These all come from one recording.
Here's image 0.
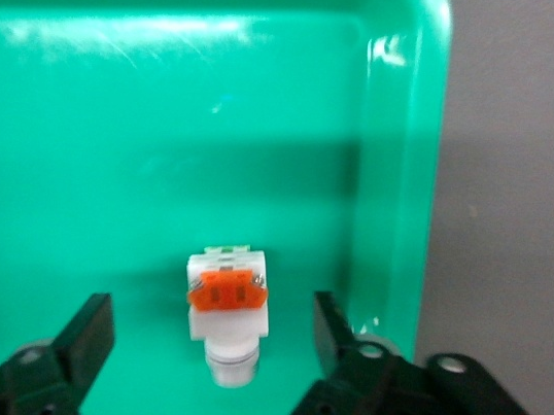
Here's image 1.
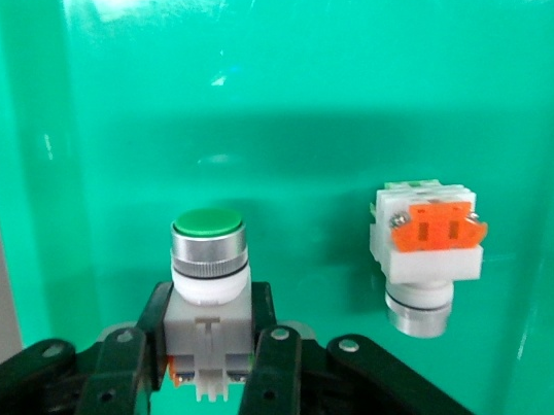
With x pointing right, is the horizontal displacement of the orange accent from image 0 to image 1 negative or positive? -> Positive
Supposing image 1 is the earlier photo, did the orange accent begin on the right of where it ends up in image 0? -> Yes
